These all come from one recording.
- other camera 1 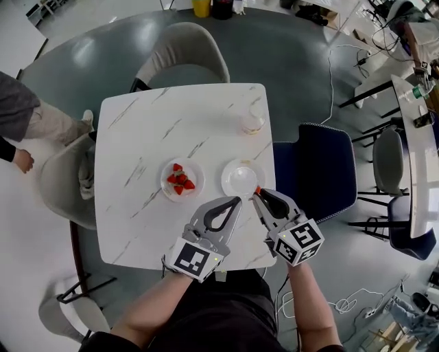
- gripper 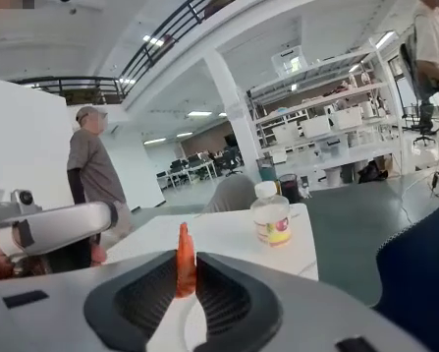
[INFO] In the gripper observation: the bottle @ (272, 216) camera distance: 0.27 m
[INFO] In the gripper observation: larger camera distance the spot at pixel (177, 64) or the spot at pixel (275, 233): the spot at pixel (177, 64)
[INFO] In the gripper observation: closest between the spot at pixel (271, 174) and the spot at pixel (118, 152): the spot at pixel (271, 174)
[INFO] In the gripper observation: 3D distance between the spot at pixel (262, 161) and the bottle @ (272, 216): 1.81 m
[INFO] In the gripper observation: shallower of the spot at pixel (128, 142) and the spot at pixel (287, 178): the spot at pixel (287, 178)
